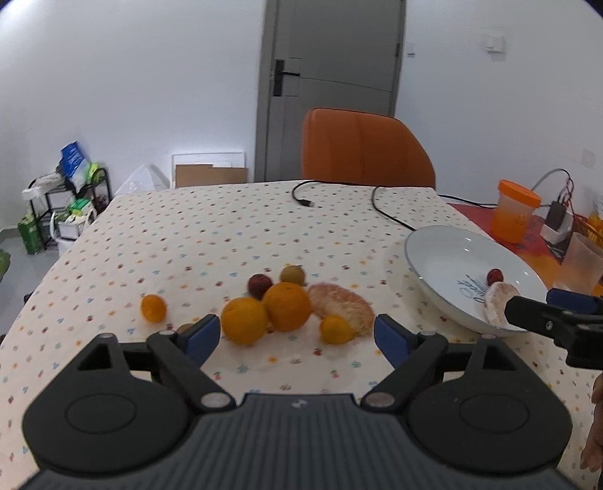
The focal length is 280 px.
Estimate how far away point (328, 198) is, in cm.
50.2
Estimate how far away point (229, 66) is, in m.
1.34
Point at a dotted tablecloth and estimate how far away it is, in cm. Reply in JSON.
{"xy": [188, 234], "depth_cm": 36.2}
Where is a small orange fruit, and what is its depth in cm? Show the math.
Position in the image: (335, 329)
Endpoints: (337, 316), (337, 345)
Size in pixels = 345 - 316 = 29 px
True size ≈ 2.4 cm
Distance = focal length * true size / size in pixels = 280 * 2.4 / 29 = 23.2 cm
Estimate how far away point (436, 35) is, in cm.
105.5
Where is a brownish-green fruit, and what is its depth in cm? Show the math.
Position in the image: (293, 274)
Endpoints: (280, 272), (305, 277)
Size in pixels = sqrt((305 - 280)^2 + (277 - 272)^2) = 25 px
True size ≈ 2.5 cm
Distance = focal length * true size / size in pixels = 280 * 2.5 / 25 = 28.0 cm
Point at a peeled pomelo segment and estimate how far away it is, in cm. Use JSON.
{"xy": [341, 303], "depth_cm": 25.0}
